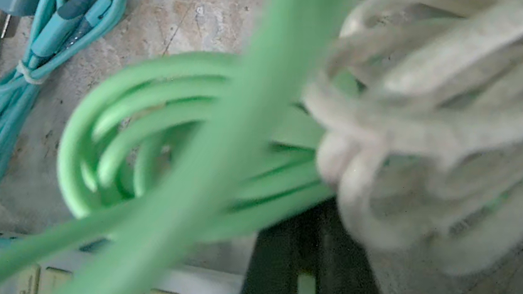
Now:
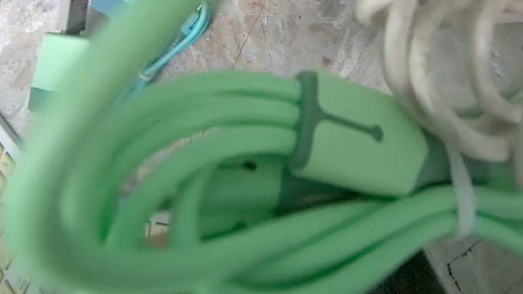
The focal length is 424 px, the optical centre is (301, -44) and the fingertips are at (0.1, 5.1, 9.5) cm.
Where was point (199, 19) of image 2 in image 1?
[113, 4]
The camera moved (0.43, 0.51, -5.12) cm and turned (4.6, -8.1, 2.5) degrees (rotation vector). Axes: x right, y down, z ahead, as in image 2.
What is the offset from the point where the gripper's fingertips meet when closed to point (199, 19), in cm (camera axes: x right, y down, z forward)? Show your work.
Match in image 1: (113, 4)
Lens distortion: small, but non-square pixels can throw off triangulation
Depth by eye: about 24.2 cm
Right of the camera: about -5.8 cm
Down from the camera: about 3.3 cm
Offset = (right, down, depth) - fingertips = (-5.8, 3.3, 24.2) - (0.1, 5.1, 9.5) = (-5.9, -1.8, 14.7) cm
Between the fingers? no
